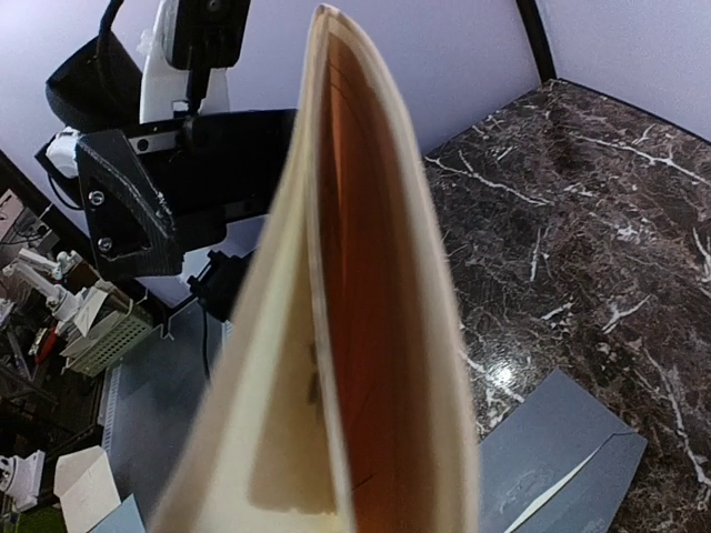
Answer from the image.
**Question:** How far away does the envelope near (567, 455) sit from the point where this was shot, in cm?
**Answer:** I'd estimate 27.7cm.

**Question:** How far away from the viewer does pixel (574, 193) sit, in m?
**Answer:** Somewhere near 0.460m.

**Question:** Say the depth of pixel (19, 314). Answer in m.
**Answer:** The camera is 2.469m from pixel (19, 314).

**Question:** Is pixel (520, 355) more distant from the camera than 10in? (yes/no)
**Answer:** Yes.

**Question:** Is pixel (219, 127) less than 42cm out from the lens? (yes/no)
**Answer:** Yes.

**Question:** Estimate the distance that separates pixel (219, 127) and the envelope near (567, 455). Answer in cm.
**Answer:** My estimate is 37.2cm.

